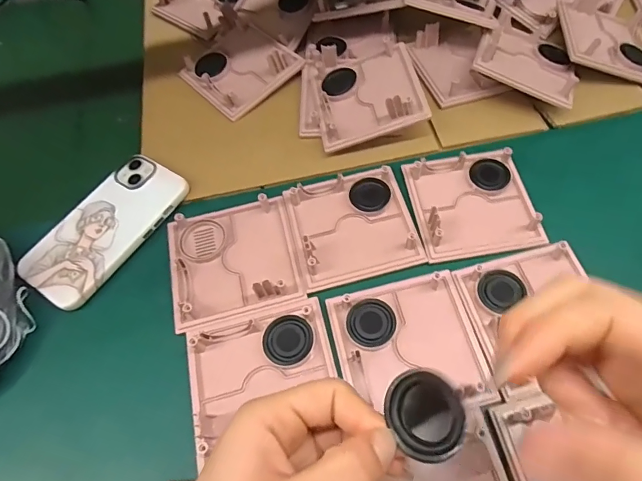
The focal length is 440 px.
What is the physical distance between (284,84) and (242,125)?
68 mm

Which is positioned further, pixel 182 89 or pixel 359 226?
pixel 182 89

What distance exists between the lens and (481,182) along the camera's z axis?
40.0 centimetres

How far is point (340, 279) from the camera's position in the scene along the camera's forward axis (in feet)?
1.22

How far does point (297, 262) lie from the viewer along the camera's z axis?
0.38 m

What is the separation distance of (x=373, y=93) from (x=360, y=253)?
172 millimetres

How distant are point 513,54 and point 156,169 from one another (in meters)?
0.39

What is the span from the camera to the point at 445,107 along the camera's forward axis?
451 mm

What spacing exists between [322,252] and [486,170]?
17.4cm

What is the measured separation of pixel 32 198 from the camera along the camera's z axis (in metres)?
0.50

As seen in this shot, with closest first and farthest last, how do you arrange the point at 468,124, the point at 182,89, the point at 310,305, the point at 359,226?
the point at 310,305, the point at 359,226, the point at 468,124, the point at 182,89

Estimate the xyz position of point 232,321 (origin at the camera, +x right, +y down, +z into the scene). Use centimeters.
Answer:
(-7.0, 6.4, 35.8)

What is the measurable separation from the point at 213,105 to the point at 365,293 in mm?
278

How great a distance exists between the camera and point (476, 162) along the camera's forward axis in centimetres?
40.6

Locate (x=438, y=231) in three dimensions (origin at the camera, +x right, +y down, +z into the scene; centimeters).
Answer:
(10.0, -0.8, 36.4)

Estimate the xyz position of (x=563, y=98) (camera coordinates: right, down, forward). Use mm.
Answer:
(246, -145, 420)

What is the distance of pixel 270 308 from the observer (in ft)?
1.18

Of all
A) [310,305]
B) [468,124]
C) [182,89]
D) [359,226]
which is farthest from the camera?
[182,89]

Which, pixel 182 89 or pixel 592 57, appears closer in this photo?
pixel 592 57

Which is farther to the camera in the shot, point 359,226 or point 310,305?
point 359,226

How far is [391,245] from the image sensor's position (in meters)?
0.38

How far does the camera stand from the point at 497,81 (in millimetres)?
433

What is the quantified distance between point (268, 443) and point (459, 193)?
0.960 ft
